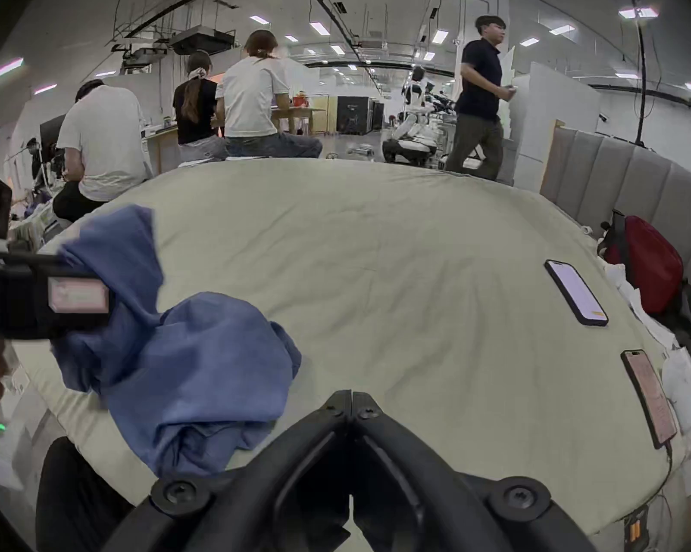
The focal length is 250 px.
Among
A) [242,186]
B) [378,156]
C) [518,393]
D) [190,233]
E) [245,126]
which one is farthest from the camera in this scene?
[378,156]

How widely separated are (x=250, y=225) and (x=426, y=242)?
1.042ft

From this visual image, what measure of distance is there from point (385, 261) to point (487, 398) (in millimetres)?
223

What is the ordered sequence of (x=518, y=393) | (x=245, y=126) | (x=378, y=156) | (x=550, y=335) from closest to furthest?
(x=518, y=393) → (x=550, y=335) → (x=245, y=126) → (x=378, y=156)

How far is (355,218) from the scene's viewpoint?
0.460m

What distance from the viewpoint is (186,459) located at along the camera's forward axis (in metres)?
0.119

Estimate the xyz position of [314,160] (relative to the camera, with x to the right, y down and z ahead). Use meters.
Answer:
(-0.135, -0.485, 0.958)

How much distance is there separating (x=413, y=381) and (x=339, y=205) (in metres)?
0.415

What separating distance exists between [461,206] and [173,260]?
63.7 centimetres

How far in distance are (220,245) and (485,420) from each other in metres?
0.423

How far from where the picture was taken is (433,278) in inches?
12.37

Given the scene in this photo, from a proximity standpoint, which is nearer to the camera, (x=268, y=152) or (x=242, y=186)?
(x=242, y=186)

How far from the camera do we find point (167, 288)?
0.280m

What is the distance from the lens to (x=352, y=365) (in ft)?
0.681

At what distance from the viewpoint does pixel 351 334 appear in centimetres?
23.7

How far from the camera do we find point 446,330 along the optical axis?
0.243 m

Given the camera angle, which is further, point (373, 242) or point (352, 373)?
point (373, 242)

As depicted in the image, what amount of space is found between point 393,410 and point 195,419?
0.146 m

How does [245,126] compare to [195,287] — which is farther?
[245,126]

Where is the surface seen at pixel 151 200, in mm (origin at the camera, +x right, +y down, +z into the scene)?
(-647, -255, 627)

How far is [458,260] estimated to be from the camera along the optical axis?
355 millimetres

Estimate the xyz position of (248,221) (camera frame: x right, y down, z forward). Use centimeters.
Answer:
(-18.8, -10.5, 44.3)

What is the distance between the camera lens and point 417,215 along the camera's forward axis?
0.492 meters
